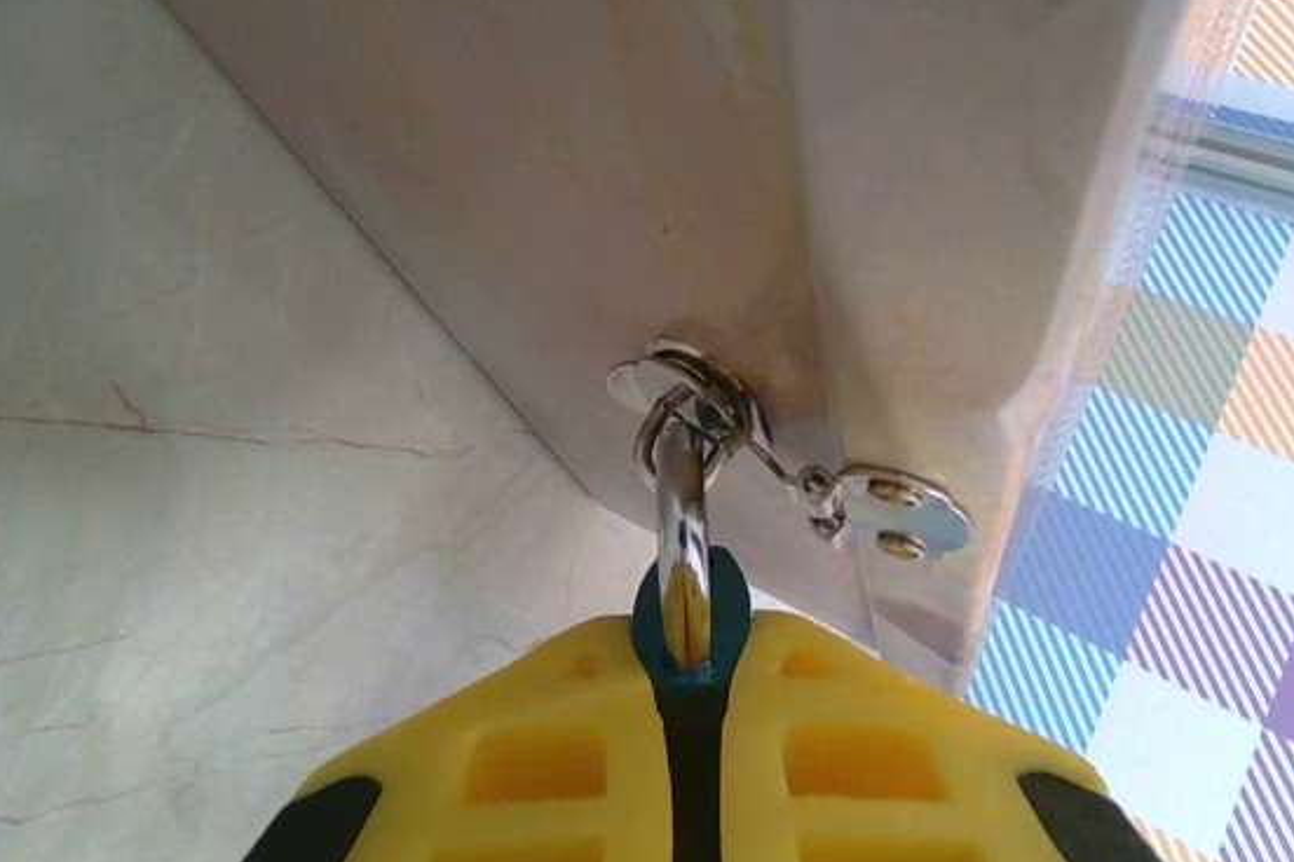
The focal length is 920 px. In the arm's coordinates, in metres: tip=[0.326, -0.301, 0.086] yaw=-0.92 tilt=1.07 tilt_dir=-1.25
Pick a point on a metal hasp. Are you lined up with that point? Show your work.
Metal hasp: pixel (678, 382)
Going straight down, the gripper lands at: (254, 432)
Error right in the picture: about 0.016 m
Error up in the picture: about 0.021 m
Picture right, in the arm's axes = (cos(yaw), sin(yaw)) = (cos(-0.92), sin(-0.92)) = (0.606, -0.796)
Picture up, in the arm's axes = (-sin(yaw), cos(yaw)) = (0.796, 0.606)
Move = error right * picture right + error up * picture up = 0.016 * (0.606, -0.796) + 0.021 * (0.796, 0.606) = (0.026, 0.000) m
Target = tip + move = (0.326, -0.301) + (0.026, 0.000) = (0.352, -0.301) m
Length of the move = sqrt(0.026^2 + 0.000^2) = 0.026 m
Lined up (within 0.02 m)? 0.026 >= 0.02, so no
